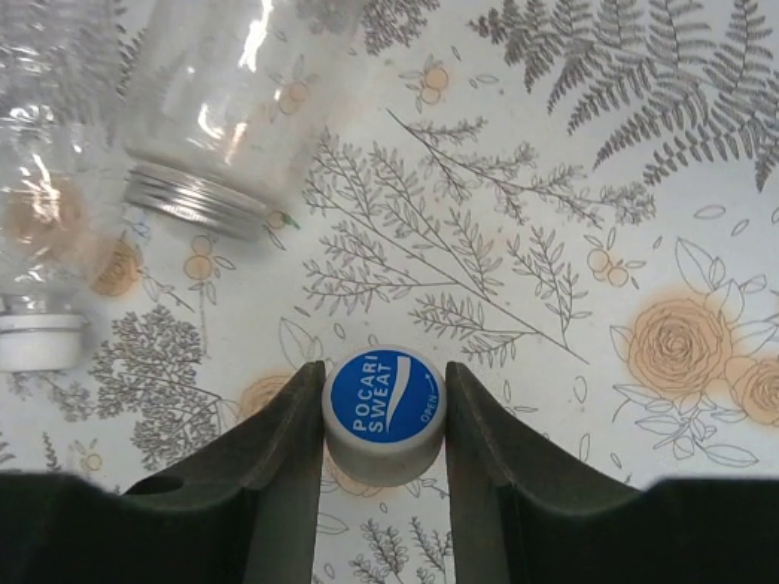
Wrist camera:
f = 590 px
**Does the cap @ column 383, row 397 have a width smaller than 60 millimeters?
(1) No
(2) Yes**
2

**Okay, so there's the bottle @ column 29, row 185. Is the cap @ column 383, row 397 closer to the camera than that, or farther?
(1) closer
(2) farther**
1

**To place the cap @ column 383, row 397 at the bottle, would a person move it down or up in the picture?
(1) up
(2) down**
1

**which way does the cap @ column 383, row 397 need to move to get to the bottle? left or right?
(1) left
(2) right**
1

